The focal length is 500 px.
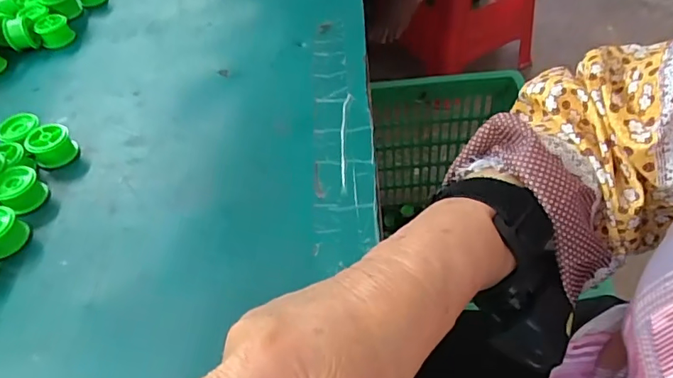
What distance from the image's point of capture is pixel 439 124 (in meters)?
0.963

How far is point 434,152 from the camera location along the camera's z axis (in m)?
1.026

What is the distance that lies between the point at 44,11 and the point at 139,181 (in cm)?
29.8

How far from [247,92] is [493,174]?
0.914 feet

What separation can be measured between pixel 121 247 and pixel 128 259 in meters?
0.014

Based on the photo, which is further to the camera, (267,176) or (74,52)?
(74,52)

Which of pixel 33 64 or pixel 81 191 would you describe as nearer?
pixel 81 191

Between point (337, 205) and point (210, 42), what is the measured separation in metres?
0.262

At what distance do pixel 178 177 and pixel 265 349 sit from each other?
0.838 ft

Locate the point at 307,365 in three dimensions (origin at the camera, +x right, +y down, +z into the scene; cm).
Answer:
(-1.0, 6.2, 17.5)

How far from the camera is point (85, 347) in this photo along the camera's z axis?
319mm

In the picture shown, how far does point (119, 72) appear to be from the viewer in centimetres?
50.4

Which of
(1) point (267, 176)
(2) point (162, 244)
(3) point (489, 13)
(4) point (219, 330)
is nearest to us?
(4) point (219, 330)

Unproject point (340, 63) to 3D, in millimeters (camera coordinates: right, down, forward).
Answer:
(4, -119, 479)

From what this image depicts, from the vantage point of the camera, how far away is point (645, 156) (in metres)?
0.246

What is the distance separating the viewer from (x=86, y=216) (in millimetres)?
389

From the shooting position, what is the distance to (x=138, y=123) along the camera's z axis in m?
0.456

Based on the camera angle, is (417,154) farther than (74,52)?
Yes

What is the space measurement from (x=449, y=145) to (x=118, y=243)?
0.758 m

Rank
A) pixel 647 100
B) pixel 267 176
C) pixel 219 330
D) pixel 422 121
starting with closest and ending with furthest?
pixel 647 100
pixel 219 330
pixel 267 176
pixel 422 121

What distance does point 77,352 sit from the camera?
1.040 feet

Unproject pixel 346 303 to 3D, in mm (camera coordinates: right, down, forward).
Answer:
(4, 44, 193)

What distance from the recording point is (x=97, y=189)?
409 millimetres
